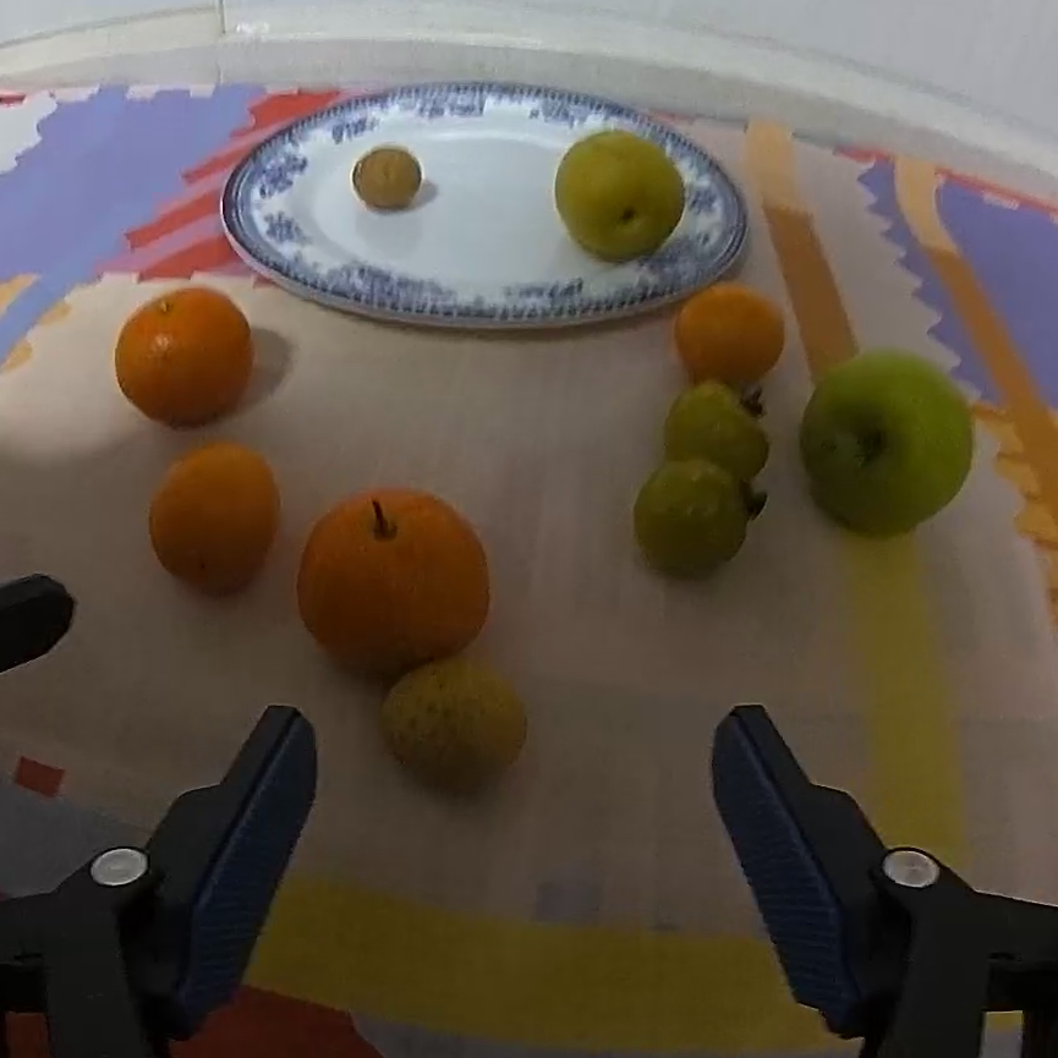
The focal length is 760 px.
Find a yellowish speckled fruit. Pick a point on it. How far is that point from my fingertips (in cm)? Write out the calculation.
Where the fingertips would meet: pixel (521, 722), depth ≈ 12.9 cm
Yellowish speckled fruit: pixel (453, 724), depth ≈ 13.8 cm
Ahead = object depth − fingertip depth = 13.8 − 12.9 = 0.9 cm
Right of the fingertips ≈ -1.3 cm
Down from the fingertips ≈ 0.3 cm
Straight-line distance = √(ahead² + right² + down²) = √(0.9² + (-1.3)² + 0.3²) = 1.6 cm
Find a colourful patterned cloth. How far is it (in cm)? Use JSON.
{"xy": [625, 845], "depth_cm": 14.2}
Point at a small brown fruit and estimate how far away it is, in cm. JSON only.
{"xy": [390, 175], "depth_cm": 27.5}
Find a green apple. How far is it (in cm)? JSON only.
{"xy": [884, 439], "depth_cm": 17.4}
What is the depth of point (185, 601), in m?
0.171
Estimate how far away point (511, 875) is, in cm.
13.7
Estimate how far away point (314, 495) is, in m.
0.195
